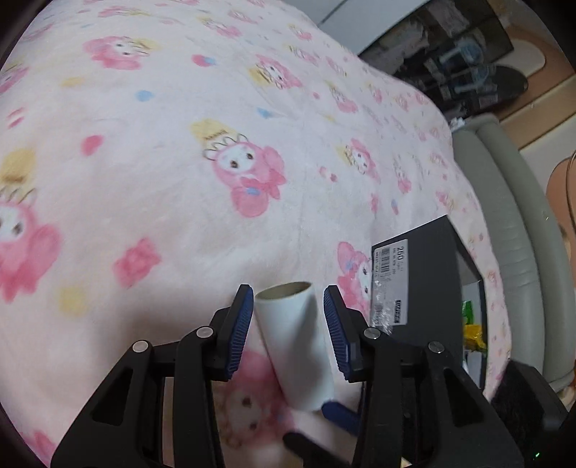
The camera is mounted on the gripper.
How far back from the lens is the dark grey box at x=425, y=284? Tell me briefly. Somewhere near 18.8cm.
How far back from the lens is the spot at pixel x=320, y=381? Tell me briefly. Somewhere near 13.1cm.
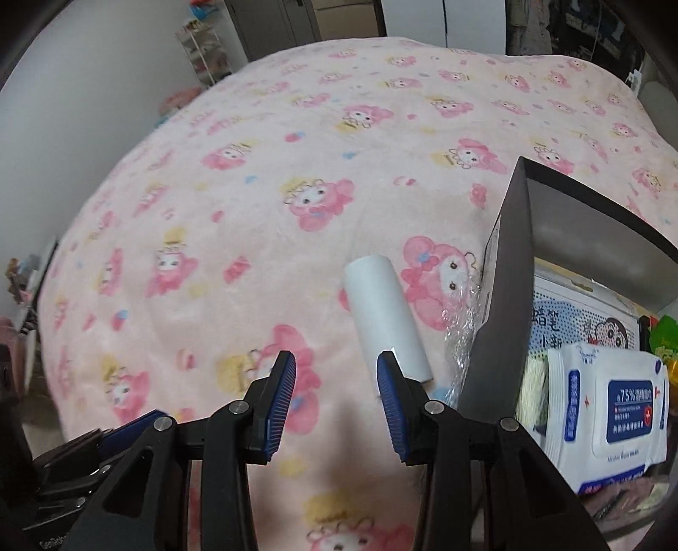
How far back from the lens is the spot at pixel x=536, y=407? Tell me briefly. Somewhere near 11.9cm.
How far back from the lens is the dark grey box at x=504, y=296? Tell me briefly. Somewhere near 13.4cm.
